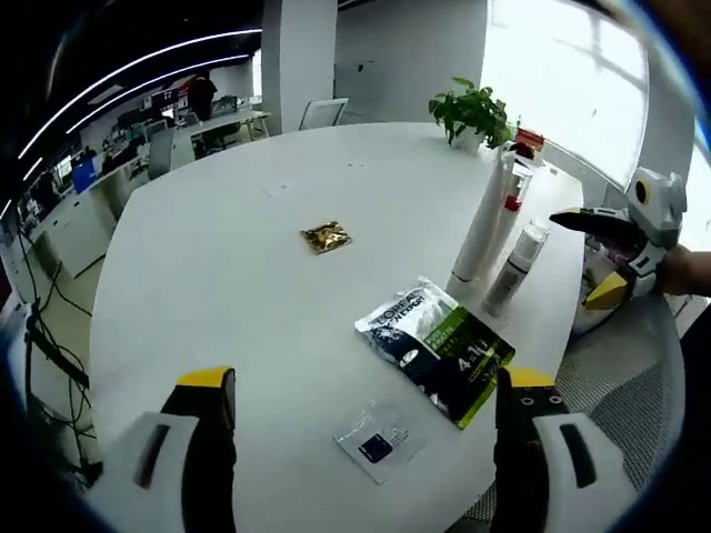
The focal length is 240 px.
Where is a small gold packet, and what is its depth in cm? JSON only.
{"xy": [326, 237], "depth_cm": 36.1}
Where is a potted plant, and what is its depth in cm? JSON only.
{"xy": [472, 111], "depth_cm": 71.7}
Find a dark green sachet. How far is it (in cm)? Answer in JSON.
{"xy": [438, 347], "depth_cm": 23.0}
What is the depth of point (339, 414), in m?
0.181
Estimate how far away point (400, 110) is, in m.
2.491
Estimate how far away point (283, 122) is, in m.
2.279
